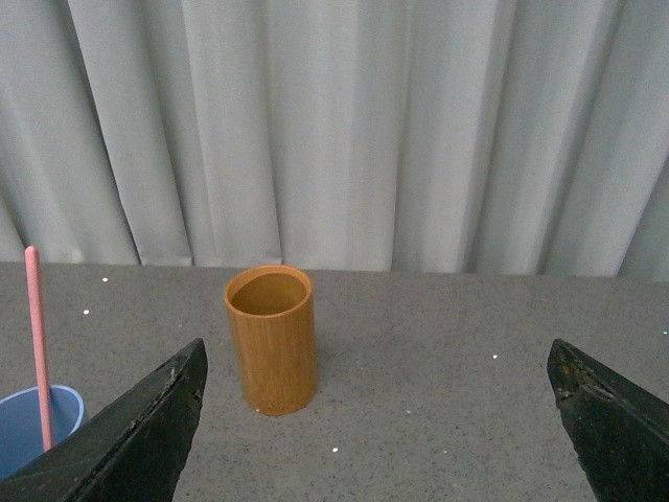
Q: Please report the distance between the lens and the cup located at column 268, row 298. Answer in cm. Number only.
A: 42.9
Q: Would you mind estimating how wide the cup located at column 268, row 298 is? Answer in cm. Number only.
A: 7.6
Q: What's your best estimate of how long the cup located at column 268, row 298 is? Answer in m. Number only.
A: 0.148
